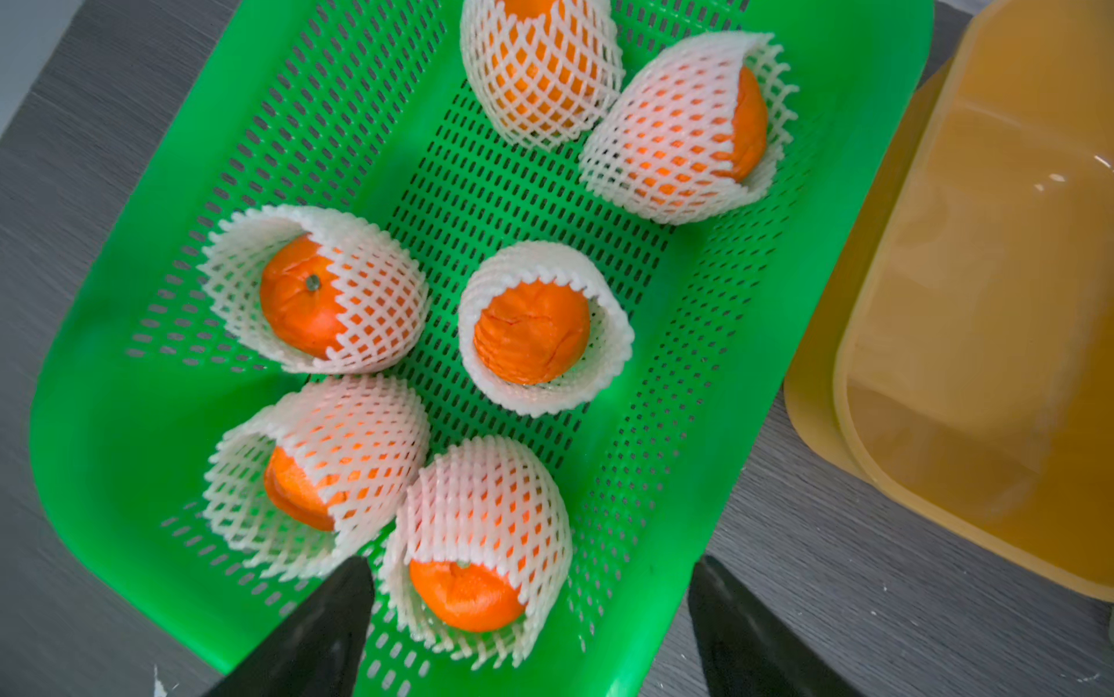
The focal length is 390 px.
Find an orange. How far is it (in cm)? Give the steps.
Pixel: (535, 323)
Edges: (476, 324), (587, 342)
Size in the image = √((587 − 476)² + (342 − 324)²) = 112 px
Real size ≈ 5.2 cm
Distance = focal length × real size ÷ size in the image = 390 × 5.2 ÷ 112 = 18.1 cm
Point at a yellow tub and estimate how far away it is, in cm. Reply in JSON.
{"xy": [949, 381], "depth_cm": 22.6}
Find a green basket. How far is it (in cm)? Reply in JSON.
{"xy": [331, 112], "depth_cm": 20.9}
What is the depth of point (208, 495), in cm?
16.5
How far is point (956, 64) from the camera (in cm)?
17.9
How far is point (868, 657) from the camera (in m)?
0.217
